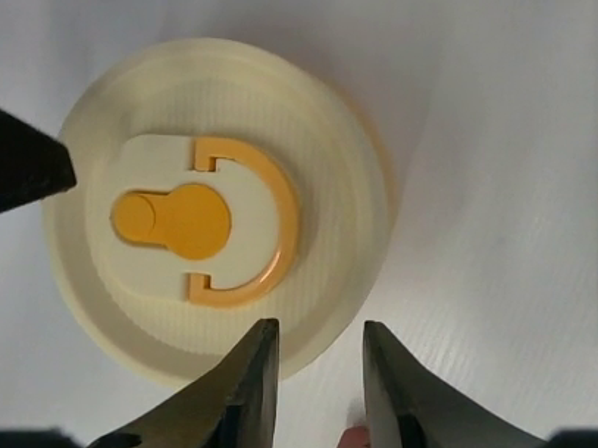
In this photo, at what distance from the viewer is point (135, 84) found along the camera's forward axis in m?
0.19

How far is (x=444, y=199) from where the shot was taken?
0.23 meters

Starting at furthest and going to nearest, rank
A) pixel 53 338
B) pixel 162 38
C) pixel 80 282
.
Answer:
pixel 53 338 → pixel 162 38 → pixel 80 282

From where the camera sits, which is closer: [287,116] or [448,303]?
[287,116]

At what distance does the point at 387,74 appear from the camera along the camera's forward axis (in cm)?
23.0

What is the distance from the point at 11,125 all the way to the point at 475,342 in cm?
18.7

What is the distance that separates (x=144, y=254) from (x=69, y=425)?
162mm

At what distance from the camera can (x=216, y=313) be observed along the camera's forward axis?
0.19 m

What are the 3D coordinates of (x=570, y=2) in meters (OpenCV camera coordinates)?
(0.099, -0.080, 0.208)

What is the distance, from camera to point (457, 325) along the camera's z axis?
23.8 centimetres

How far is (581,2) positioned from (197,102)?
0.14 metres

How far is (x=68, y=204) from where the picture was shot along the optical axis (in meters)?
0.20

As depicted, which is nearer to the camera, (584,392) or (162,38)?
(584,392)

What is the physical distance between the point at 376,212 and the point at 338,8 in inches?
3.83

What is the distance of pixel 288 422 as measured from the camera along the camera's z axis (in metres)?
0.27

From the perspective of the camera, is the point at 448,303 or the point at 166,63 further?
the point at 448,303

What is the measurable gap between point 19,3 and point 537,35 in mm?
225

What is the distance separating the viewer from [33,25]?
0.27 meters

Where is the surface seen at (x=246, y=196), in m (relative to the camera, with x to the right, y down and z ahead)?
(-0.016, -0.009, 0.183)

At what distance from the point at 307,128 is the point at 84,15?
14.4 cm

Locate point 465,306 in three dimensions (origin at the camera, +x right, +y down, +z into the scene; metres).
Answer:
(0.069, 0.034, 0.236)

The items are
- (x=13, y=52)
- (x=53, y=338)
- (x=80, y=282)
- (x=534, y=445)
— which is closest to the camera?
(x=534, y=445)

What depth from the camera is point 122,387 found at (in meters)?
0.29
